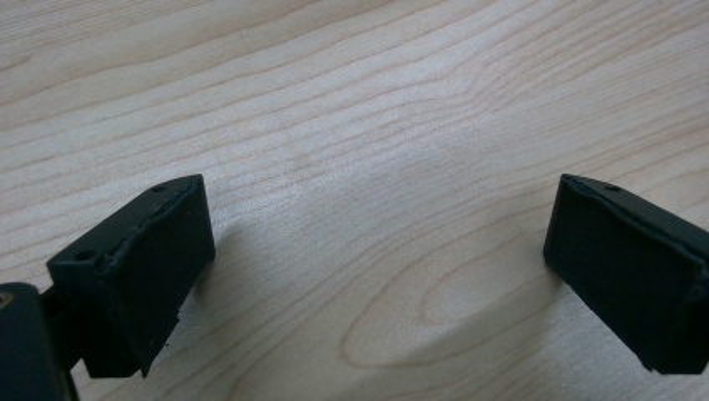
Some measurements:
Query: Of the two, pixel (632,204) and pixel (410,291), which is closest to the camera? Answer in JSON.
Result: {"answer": "pixel (632,204)"}
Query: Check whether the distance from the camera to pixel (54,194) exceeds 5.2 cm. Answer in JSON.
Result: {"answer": true}
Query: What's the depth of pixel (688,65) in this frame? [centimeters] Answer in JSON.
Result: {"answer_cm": 12.2}
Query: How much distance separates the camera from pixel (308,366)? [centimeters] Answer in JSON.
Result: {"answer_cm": 8.4}
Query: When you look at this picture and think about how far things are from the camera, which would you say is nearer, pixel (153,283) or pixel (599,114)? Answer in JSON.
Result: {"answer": "pixel (153,283)"}
